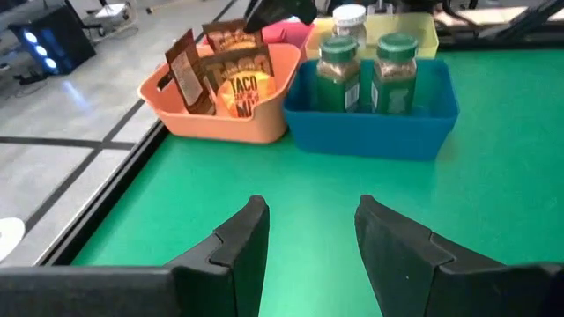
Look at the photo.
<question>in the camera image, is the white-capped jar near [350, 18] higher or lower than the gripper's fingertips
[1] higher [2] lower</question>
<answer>[1]</answer>
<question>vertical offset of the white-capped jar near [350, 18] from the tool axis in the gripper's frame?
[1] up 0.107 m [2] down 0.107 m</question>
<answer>[1]</answer>
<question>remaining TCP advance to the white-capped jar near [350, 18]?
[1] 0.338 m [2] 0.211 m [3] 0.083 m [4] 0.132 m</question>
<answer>[1]</answer>
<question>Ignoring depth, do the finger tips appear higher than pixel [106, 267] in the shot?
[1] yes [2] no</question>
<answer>[1]</answer>
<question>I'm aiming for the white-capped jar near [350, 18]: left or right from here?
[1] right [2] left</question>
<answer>[1]</answer>
